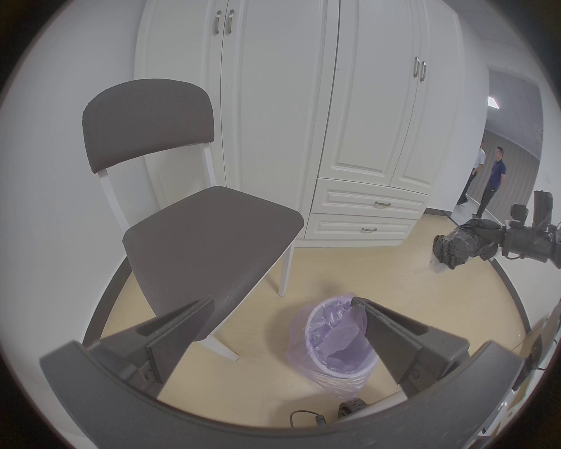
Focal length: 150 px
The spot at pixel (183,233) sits 306 mm from the camera.
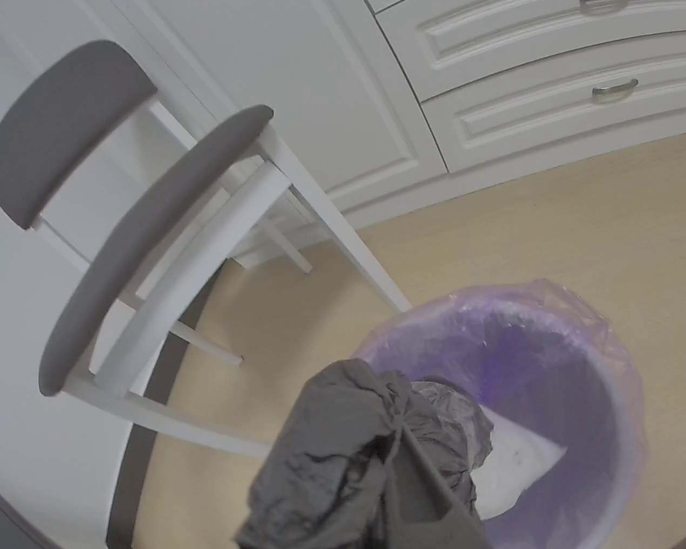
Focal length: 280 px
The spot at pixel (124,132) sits 596 mm from the camera.
